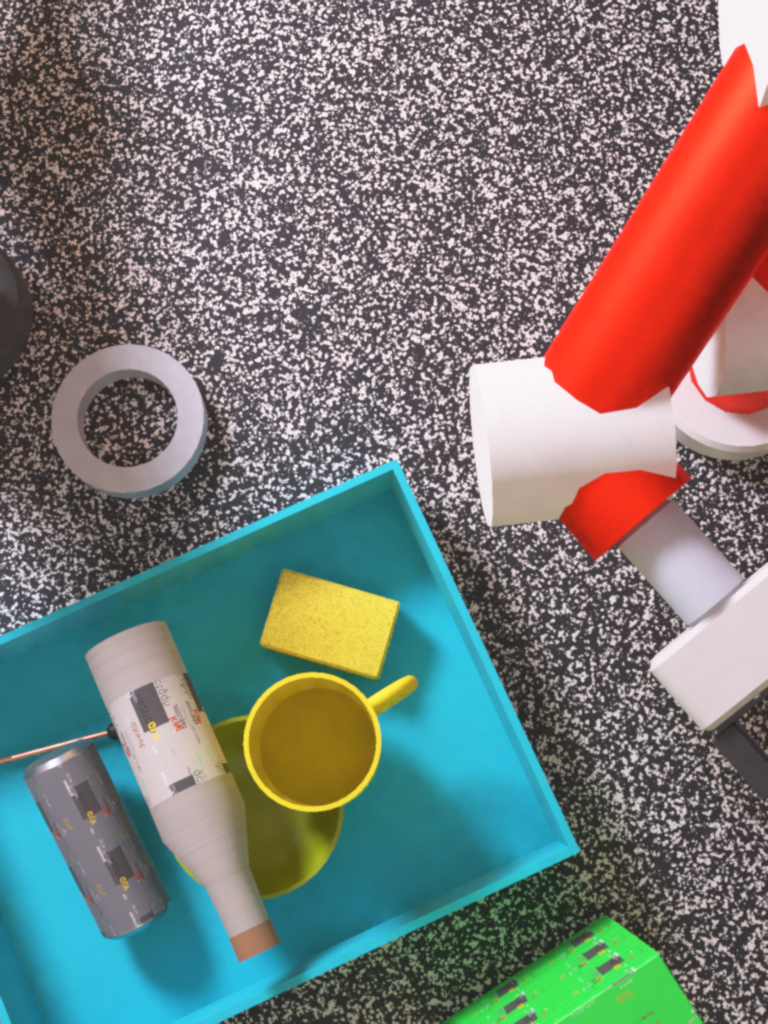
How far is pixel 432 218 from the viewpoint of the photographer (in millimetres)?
1117

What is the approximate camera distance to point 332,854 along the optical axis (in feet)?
3.385

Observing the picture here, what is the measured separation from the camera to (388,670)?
1.054 metres

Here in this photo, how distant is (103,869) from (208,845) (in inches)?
3.51

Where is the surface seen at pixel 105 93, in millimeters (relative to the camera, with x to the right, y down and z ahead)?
(-224, -336, 1136)

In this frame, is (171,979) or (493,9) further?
(493,9)

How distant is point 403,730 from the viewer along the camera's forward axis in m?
1.047

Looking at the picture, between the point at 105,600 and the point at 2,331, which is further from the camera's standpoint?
the point at 2,331

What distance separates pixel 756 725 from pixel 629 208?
1.355 ft

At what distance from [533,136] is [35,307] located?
0.417 metres

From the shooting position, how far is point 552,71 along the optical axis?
113.8cm

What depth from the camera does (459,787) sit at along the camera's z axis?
104.0cm

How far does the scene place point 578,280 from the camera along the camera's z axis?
3.637ft

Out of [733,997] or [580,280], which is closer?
[733,997]

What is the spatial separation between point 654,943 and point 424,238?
560 millimetres

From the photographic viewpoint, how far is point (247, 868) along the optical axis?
947mm

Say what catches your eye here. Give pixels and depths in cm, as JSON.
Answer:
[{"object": "mug", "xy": [317, 739], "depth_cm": 99.7}, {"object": "bottle", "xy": [183, 774], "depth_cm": 93.7}]

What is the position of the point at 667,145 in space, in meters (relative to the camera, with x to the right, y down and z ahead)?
(0.226, -0.292, 1.128)
